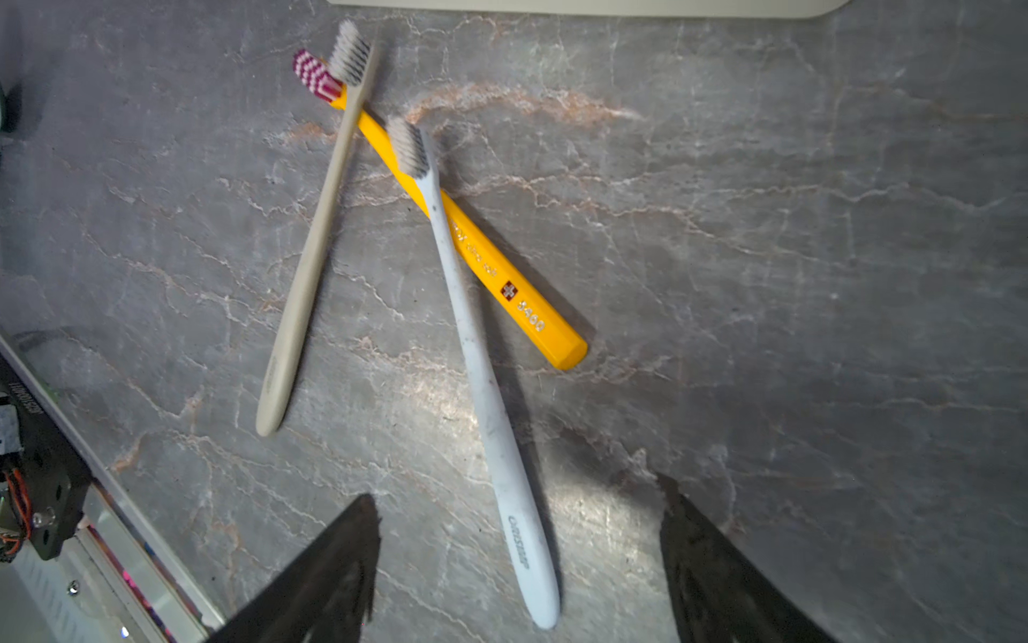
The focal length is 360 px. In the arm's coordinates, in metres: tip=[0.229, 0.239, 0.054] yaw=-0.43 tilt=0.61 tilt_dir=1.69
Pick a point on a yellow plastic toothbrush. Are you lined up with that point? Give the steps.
Yellow plastic toothbrush: pixel (551, 333)
Spot straight below the gripper: (558, 461)
Gap right in the image ~ 0.000 m
Gap up in the image ~ 0.045 m
Image right, in the arm's axes = (cos(yaw), sin(yaw)) = (cos(-0.43), sin(-0.43)) = (0.909, -0.417)
Image up, in the arm's axes = (-sin(yaw), cos(yaw)) = (0.417, 0.909)
Move = gap right * image right + gap up * image up = 0.000 * (0.909, -0.417) + 0.045 * (0.417, 0.909) = (0.019, 0.041) m
Target = tip + move = (0.229, 0.239) + (0.019, 0.041) = (0.248, 0.280) m
Length of the move = sqrt(0.019**2 + 0.041**2) = 0.045 m
Lined up (within 0.02 m)? 0.045 >= 0.02, so no
